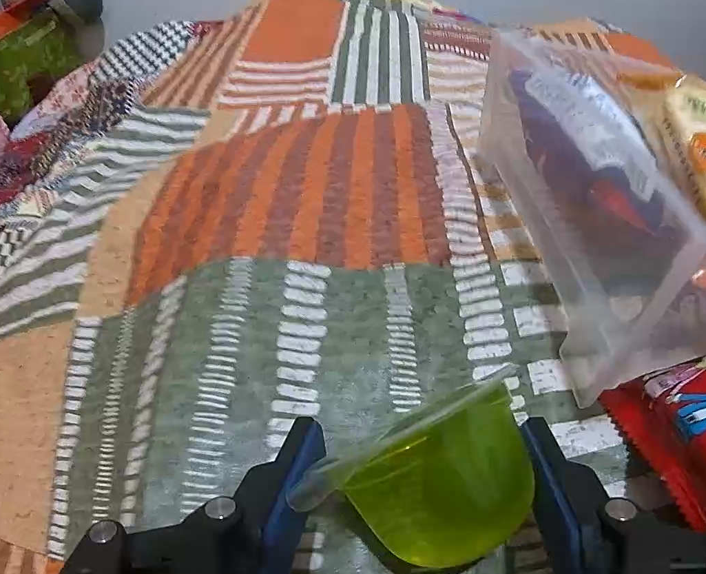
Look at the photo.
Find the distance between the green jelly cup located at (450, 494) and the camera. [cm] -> The green jelly cup located at (450, 494) sits about 9.0 cm away.
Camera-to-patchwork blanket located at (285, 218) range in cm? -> I'd estimate 18.8 cm.
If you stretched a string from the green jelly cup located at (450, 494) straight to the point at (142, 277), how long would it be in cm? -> My estimate is 18.0 cm.
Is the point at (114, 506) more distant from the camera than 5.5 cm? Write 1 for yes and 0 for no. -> 1
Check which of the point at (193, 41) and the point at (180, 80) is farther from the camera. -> The point at (193, 41) sits farther back.
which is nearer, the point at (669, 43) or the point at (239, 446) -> Closer: the point at (239, 446)
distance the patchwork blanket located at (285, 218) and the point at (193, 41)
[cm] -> Around 77.9 cm, point to point.
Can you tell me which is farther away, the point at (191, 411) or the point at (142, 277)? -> The point at (142, 277) is the more distant one.
